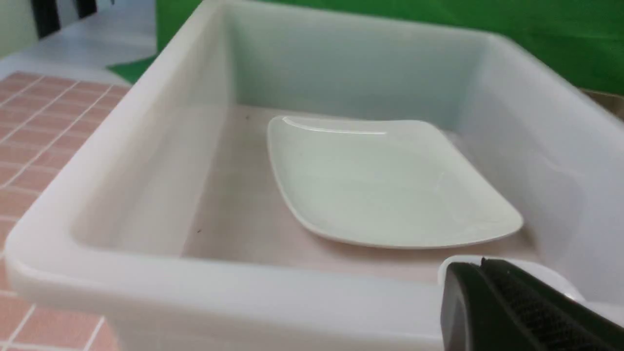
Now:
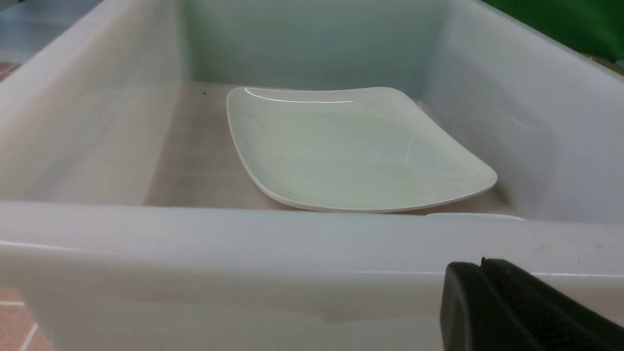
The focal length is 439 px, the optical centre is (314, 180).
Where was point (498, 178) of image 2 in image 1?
[524, 222]
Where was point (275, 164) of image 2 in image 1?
[310, 193]
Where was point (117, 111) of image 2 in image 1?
[175, 145]
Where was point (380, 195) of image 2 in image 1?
[408, 230]
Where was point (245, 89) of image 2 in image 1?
[285, 119]
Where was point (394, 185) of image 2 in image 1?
[422, 220]
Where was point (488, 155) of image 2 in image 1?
[516, 197]
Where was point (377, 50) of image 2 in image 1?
[413, 85]
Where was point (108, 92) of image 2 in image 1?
[170, 129]
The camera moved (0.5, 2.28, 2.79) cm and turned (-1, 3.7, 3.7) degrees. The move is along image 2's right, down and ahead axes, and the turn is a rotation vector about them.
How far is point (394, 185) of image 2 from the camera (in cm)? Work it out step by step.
In image 1: (422, 220)
Lens distortion: small
With the camera's turn undone = (422, 220) rotated by (1, -3.7, -3.7) degrees = (394, 206)
Disparity in y = 206 - 185 = 21 px
Pixels from centre = 206 - 180 = 26 px
Depth = (focal length × move down - pixels from centre × move ahead) / disparity = (439 × 2.28 - 26 × 2.79) / 21 = (1000.92 - 72.54) / 21 = 928.38 / 21 = 44.2 cm
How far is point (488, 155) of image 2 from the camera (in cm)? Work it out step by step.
In image 1: (516, 197)
Lens distortion: small
With the camera's turn undone = (516, 197) rotated by (1, -3.7, -3.7) degrees = (483, 177)
Disparity in y = 177 - 155 = 22 px
Pixels from centre = 177 - 180 = -3 px
Depth = (focal length × move down - pixels from centre × move ahead) / disparity = (439 × 2.28 - (-3) × 2.79) / 22 = (1000.92 - (-8.37)) / 22 = 1009.29 / 22 = 45.9 cm
